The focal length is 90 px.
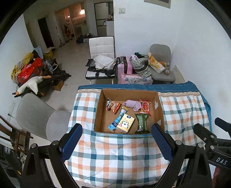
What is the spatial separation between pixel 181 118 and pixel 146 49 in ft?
3.81

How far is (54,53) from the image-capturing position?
2789 mm

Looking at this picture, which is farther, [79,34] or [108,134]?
[79,34]

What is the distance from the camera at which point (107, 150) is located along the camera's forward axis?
1.303 ft

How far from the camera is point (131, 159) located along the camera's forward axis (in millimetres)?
363

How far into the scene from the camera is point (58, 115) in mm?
828

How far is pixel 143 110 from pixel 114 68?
2.785 ft

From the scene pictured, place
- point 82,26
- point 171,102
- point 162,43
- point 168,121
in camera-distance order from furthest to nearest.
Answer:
point 82,26 → point 162,43 → point 171,102 → point 168,121

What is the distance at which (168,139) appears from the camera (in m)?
0.07

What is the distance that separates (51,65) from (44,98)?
2.464 ft

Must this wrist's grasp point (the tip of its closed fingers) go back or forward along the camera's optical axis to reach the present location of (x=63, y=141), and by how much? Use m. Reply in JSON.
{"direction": "back", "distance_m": 0.062}

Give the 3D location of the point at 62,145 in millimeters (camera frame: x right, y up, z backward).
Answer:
(-51, -44, -63)

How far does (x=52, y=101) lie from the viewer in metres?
1.43

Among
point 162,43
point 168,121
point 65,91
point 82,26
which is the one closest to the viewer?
point 168,121

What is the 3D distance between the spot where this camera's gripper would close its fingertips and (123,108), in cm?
39.1

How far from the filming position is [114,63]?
3.983ft

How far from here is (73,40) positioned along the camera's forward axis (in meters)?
3.39

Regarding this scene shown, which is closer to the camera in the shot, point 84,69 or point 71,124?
point 71,124

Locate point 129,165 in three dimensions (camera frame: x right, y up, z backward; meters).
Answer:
(0.066, -0.333, -0.342)

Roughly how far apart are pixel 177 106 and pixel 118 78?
1.00 m

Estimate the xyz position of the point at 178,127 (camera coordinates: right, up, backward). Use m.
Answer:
(0.399, -0.185, -0.451)

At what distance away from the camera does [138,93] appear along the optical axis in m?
0.51

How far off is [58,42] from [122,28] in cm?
396.6

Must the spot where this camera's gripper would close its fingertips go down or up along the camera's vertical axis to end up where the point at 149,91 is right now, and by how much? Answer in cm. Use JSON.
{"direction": "up", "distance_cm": 7.3}

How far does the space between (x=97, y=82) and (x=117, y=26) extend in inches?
41.45

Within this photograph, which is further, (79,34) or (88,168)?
(79,34)

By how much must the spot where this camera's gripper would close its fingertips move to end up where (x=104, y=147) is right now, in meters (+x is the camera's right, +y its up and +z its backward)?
(-0.060, -0.214, -0.273)
